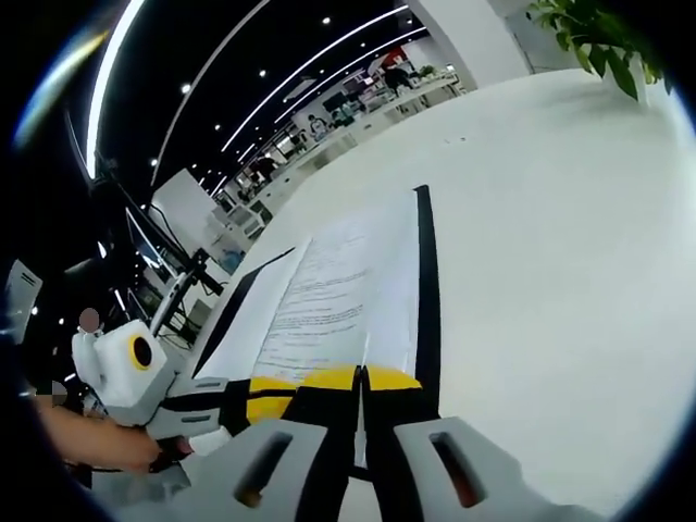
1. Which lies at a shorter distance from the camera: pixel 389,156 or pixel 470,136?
pixel 470,136
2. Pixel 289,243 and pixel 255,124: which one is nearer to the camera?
pixel 289,243
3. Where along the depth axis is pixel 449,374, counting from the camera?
11.9 centimeters
